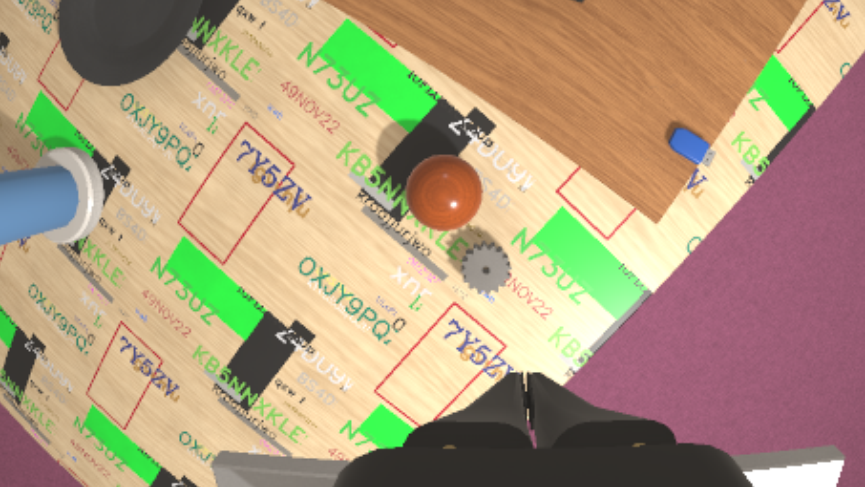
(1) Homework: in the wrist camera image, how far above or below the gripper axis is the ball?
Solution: Up by 35mm
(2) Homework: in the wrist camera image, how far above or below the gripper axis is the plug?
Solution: Up by 71mm
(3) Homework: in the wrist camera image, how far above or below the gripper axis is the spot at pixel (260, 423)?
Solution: Down by 176mm
